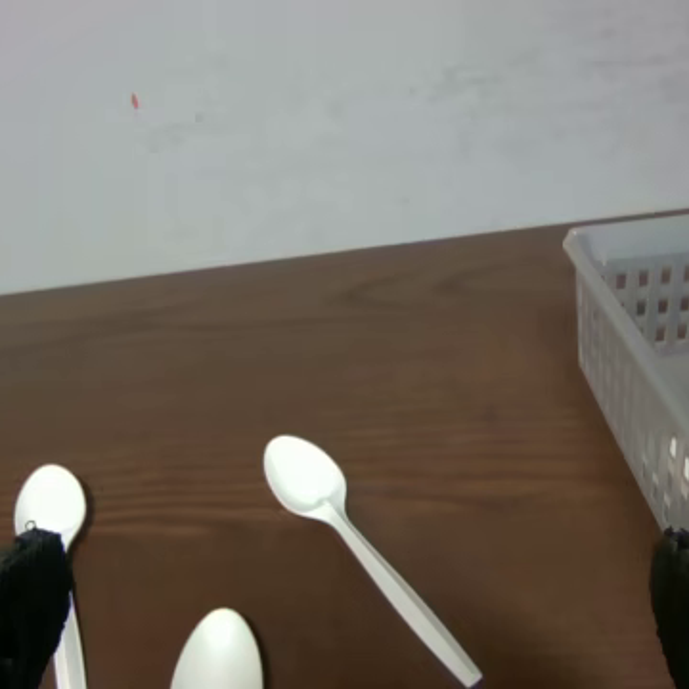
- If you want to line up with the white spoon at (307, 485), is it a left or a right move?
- left
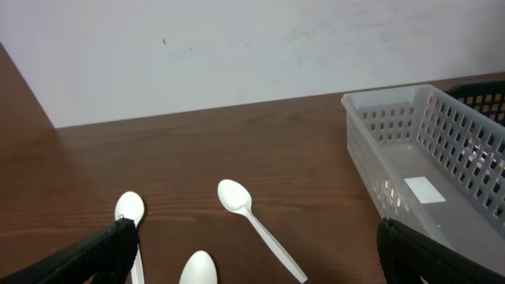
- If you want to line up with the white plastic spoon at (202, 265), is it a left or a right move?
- left
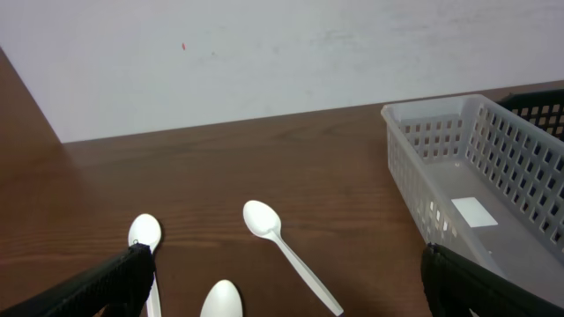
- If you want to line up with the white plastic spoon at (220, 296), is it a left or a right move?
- left
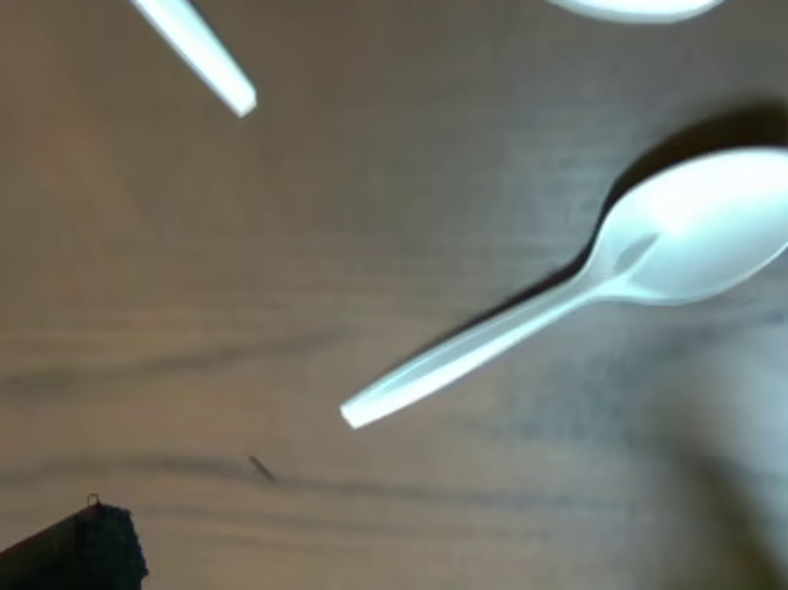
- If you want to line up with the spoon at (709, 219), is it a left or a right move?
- right
